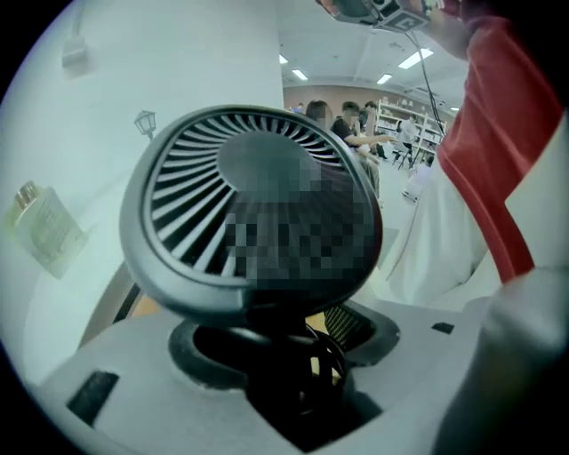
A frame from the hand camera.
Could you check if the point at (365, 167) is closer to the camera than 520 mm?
No
